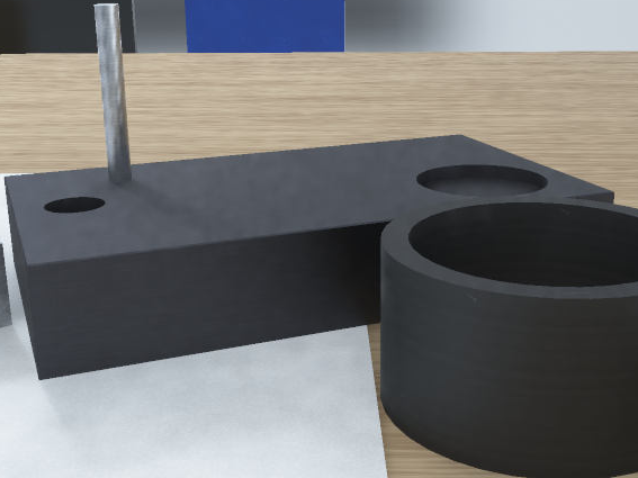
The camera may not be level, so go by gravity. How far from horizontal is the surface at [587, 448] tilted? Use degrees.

90 degrees

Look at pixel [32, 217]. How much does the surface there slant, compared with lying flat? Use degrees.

0 degrees

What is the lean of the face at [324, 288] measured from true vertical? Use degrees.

0 degrees

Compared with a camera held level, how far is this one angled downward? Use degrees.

18 degrees

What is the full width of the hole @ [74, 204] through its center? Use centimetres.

2.1 cm

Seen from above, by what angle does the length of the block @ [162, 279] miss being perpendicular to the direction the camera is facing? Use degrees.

21 degrees

